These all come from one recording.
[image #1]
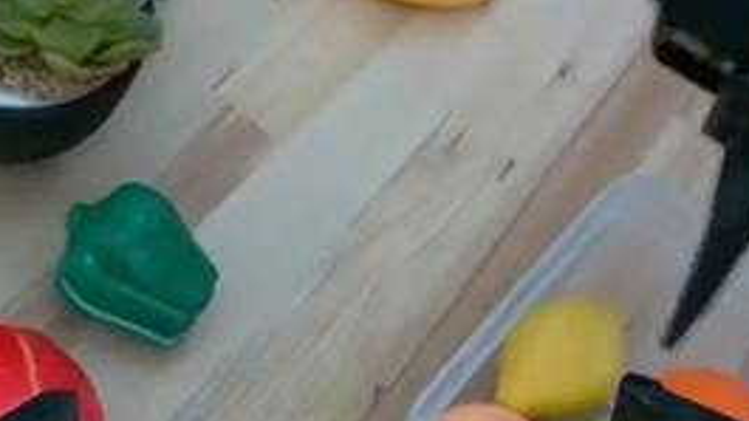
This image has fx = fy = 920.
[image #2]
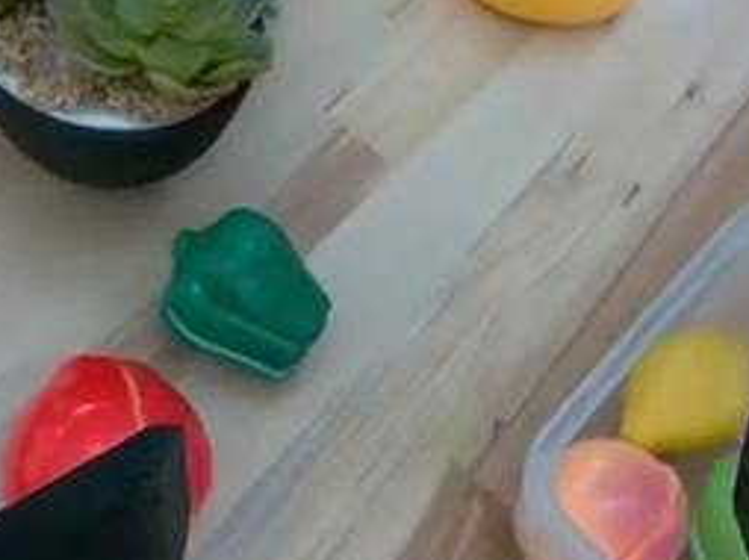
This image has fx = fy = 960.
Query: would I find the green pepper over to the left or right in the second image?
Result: left
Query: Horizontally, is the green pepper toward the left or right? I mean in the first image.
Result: left
